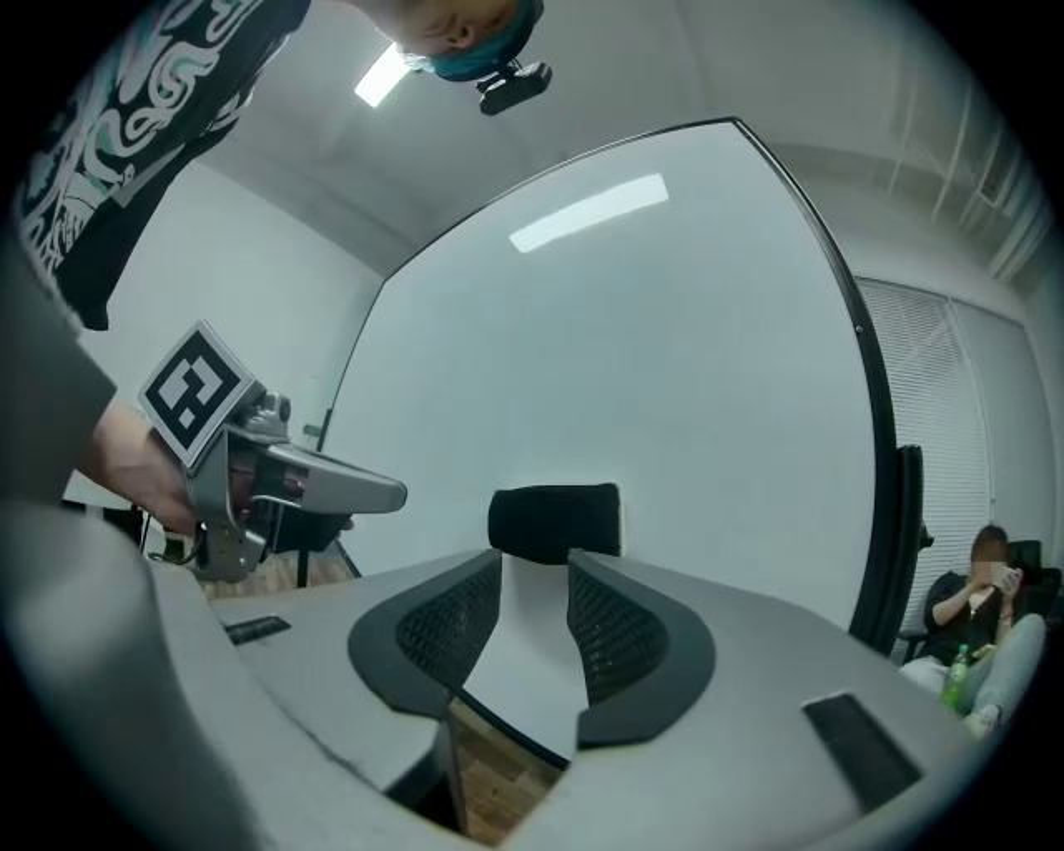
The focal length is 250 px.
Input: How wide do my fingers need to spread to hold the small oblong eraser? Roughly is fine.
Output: 2 inches
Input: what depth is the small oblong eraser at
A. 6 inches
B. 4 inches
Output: A. 6 inches
